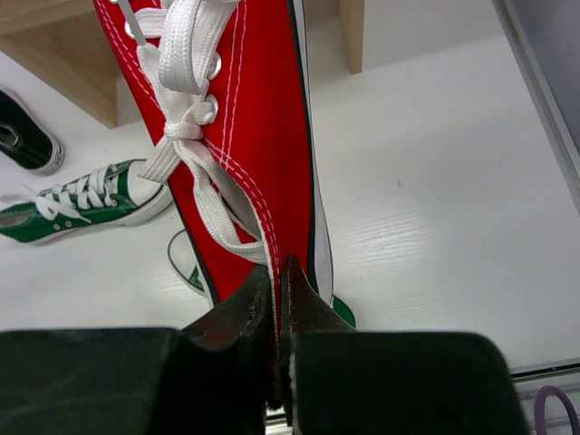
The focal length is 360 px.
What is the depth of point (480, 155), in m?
0.460
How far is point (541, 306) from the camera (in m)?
0.410
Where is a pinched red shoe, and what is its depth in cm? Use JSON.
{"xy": [220, 92], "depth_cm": 13.0}
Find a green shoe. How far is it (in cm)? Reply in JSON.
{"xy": [110, 197], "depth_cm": 46.5}
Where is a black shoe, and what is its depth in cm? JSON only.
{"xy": [24, 140], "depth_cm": 50.4}
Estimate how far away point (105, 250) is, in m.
0.512
